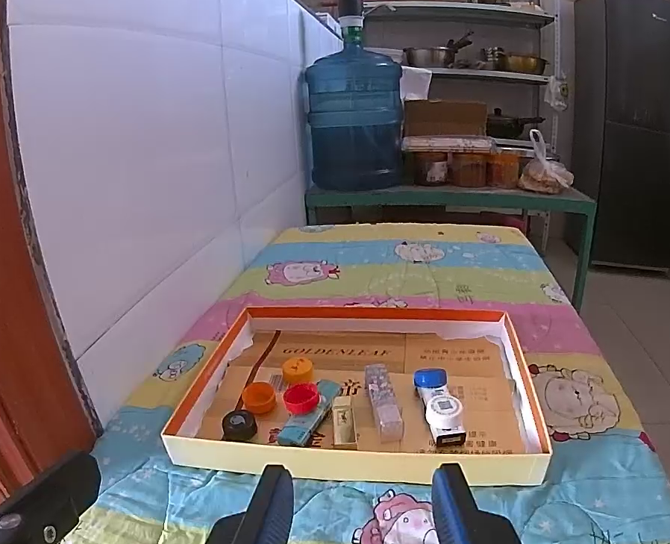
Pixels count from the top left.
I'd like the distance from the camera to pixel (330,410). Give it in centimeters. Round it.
39 centimeters
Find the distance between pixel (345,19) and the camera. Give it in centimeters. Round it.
114 centimeters
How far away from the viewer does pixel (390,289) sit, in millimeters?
636 millimeters
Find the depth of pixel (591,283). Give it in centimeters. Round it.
191 centimeters
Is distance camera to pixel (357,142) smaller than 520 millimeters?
no
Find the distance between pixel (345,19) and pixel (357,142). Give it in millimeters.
367 millimeters
